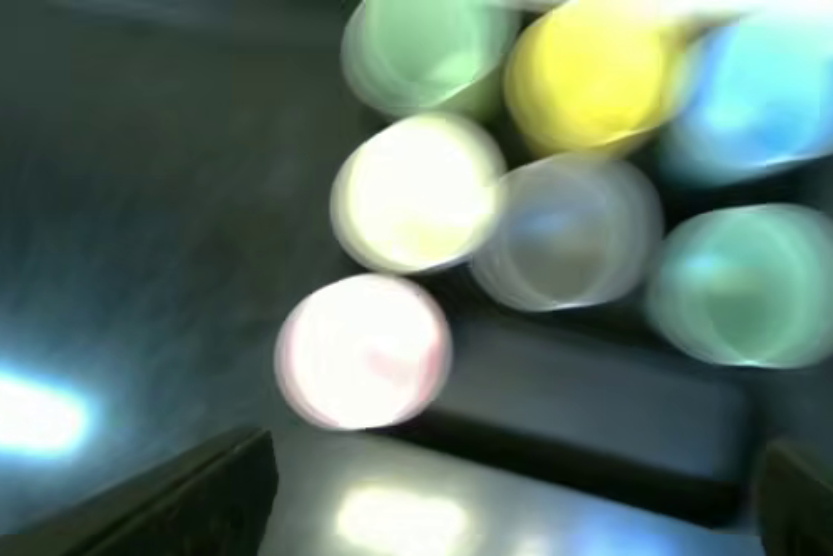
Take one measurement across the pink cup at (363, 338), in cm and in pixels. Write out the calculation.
True size ≈ 7.1 cm
Edges: (363, 274), (363, 428)
Size in pixels = 428 - 274 = 154 px
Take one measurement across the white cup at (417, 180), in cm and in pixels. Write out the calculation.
True size ≈ 8.6 cm
Edges: (417, 116), (417, 272)
Size in pixels = 272 - 116 = 156 px
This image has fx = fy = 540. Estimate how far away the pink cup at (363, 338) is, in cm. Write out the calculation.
Distance from the camera = focal length · true size / size in pixels = 540 · 7.1 / 154 = 24.9 cm
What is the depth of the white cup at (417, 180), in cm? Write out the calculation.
Distance from the camera = focal length · true size / size in pixels = 540 · 8.6 / 156 = 29.8 cm
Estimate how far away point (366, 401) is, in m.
0.247
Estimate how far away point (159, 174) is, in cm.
38.5
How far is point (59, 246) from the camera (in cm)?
38.5
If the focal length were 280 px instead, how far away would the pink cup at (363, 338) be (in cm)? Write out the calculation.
Distance from the camera = focal length · true size / size in pixels = 280 · 7.1 / 154 = 12.9 cm
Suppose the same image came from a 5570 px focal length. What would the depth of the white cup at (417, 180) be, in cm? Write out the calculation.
Distance from the camera = focal length · true size / size in pixels = 5570 · 8.6 / 156 = 307.1 cm
